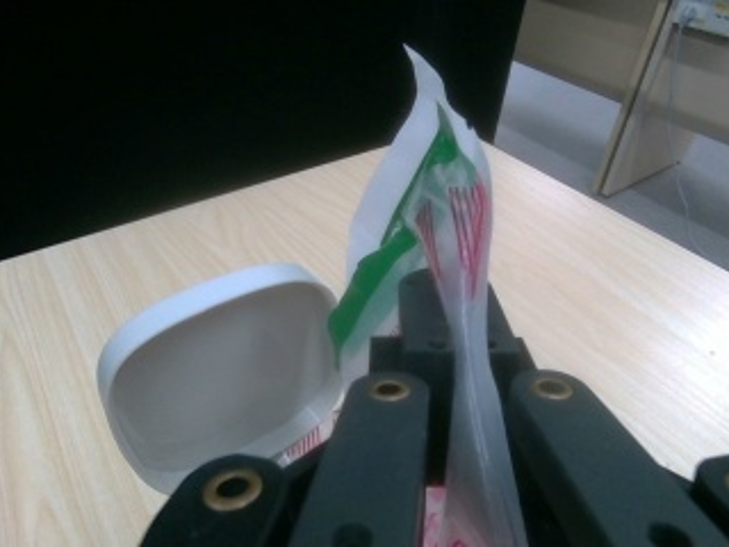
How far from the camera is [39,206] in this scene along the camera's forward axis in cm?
75.7

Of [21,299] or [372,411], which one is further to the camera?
[21,299]

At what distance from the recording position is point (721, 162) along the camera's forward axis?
195.2 centimetres

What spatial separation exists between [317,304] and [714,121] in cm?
166.5

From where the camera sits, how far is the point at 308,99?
91.3 cm

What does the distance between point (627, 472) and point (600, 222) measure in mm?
491

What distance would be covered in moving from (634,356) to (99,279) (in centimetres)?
42.1

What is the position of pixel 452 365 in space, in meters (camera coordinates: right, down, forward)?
(0.014, 0.015, 0.080)

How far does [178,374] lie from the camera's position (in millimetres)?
143

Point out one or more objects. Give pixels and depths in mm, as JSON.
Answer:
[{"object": "white lid", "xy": [215, 377], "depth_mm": 153}]

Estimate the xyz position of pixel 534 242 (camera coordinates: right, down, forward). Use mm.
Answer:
(161, -29, 460)

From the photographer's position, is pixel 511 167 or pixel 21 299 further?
pixel 511 167

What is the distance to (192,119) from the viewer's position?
2.661 feet

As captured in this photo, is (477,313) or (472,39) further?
(472,39)

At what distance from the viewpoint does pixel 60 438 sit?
11.90 inches

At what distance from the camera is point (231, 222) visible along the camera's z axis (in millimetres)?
473

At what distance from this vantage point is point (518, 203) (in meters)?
0.512

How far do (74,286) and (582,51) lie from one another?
5.631 feet
